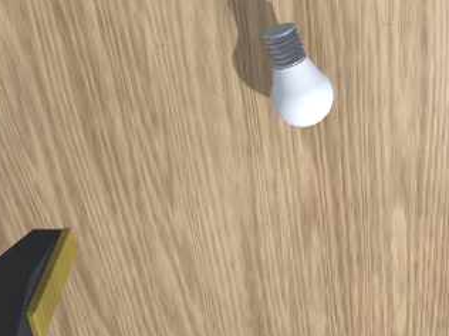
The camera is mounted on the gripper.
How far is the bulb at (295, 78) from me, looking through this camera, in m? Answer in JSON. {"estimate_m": 0.190}
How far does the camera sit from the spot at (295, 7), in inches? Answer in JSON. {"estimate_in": 7.7}
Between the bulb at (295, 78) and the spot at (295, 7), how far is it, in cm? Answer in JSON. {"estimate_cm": 2.7}
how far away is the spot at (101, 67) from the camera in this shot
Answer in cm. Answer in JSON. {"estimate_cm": 21.5}
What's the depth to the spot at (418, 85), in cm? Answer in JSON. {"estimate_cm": 20.7}
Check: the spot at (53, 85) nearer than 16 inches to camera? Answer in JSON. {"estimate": true}
